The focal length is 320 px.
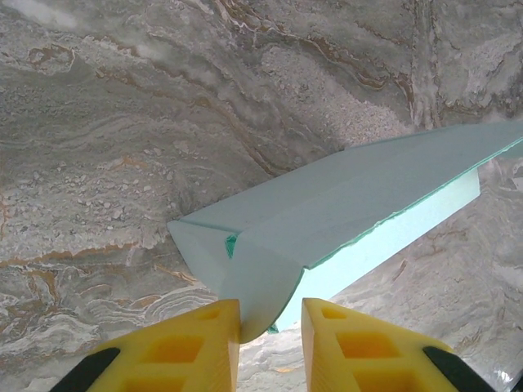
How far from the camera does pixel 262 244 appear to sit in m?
0.101

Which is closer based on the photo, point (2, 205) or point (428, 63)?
point (2, 205)

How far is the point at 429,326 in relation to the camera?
1.012 ft

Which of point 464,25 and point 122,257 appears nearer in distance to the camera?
point 122,257

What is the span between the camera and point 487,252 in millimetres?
359

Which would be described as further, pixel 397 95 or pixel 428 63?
pixel 428 63

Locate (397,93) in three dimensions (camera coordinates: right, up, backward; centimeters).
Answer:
(12.7, 9.8, -30.5)

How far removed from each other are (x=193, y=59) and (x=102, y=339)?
18.2 cm

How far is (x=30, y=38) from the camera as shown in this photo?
6.83 inches

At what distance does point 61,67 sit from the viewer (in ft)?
0.588

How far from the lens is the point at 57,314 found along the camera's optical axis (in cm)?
17.3

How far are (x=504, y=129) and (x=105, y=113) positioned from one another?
211mm

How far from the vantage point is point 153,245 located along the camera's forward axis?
19.7 cm

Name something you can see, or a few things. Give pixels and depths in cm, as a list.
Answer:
- box (344,197): 12.1 cm

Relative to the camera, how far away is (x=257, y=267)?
0.325 feet

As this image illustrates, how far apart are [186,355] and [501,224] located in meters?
0.423

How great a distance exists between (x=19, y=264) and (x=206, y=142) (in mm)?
125

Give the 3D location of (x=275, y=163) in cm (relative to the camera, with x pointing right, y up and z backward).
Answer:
(0.7, 2.4, -23.9)
